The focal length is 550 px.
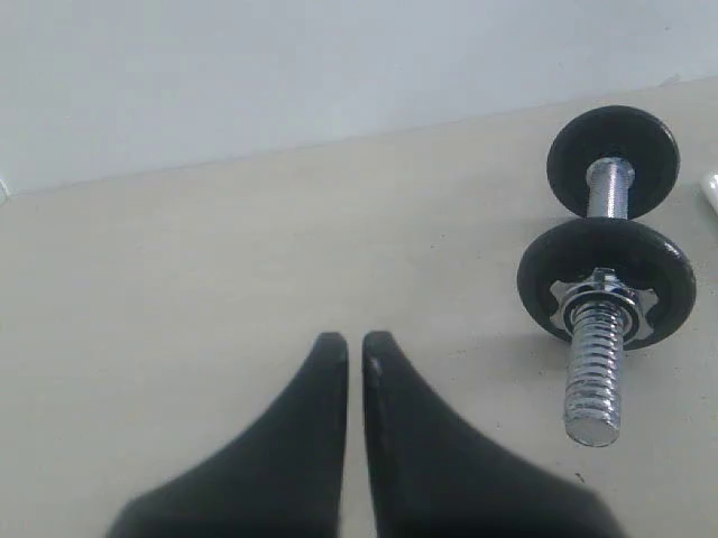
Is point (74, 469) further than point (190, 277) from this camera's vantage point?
No

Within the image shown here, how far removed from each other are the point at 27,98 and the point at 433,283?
515 mm

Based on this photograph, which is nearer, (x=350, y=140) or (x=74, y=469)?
(x=74, y=469)

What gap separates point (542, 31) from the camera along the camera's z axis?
0.600 meters

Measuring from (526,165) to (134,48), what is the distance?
42.9cm

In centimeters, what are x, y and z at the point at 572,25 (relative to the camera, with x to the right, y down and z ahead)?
(23.1, -23.5, 59.7)

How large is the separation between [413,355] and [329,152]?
334mm

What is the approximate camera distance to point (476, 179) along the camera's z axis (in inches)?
20.76

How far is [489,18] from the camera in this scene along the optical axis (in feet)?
1.938

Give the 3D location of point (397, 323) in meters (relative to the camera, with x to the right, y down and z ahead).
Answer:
(0.028, 0.054, 0.375)

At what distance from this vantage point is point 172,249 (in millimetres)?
500

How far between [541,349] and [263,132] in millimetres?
436

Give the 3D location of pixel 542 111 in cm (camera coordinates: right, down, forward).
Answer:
(21.2, -15.2, 63.6)

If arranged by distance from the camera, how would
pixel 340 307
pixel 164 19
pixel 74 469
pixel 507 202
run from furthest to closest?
pixel 164 19 > pixel 507 202 > pixel 340 307 > pixel 74 469

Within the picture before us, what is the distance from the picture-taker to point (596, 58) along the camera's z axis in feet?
2.030

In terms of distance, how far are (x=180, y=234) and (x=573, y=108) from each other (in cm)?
45.1

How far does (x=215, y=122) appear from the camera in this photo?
25.46 inches

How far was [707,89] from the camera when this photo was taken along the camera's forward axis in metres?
0.617

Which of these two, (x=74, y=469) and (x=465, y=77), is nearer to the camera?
(x=74, y=469)

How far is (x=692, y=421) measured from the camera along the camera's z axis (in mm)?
282

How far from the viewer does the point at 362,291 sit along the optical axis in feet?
1.345

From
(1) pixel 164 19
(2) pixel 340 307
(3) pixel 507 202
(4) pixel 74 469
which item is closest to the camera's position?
(4) pixel 74 469

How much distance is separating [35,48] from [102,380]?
1.347 ft
